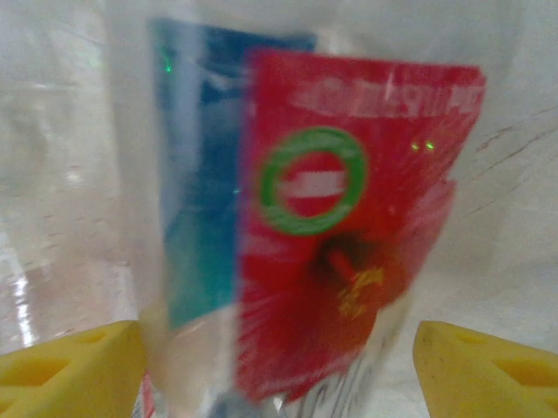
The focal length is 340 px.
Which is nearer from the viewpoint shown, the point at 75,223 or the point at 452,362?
the point at 452,362

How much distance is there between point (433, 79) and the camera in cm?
6.0

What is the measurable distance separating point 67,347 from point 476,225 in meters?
0.10

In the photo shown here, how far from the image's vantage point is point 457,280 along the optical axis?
0.330 ft

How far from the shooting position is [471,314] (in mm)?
104

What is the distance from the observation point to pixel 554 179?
0.08 metres

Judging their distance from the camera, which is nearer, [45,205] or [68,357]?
[68,357]

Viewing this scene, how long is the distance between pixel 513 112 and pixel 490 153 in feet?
0.03

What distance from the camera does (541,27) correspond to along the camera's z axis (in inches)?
2.74

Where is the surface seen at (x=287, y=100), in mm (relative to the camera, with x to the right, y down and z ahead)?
(2, -19, 61)

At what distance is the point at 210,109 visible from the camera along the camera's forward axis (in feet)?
0.23

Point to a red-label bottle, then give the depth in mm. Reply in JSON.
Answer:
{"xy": [349, 226], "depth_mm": 68}

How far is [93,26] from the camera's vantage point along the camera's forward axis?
99 millimetres

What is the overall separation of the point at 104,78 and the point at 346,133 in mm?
84

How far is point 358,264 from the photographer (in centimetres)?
7.2

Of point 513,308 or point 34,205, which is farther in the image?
point 34,205

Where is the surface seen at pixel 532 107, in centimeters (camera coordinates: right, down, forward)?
(5.8, -2.3, 7.6)

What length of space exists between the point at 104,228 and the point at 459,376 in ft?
0.42
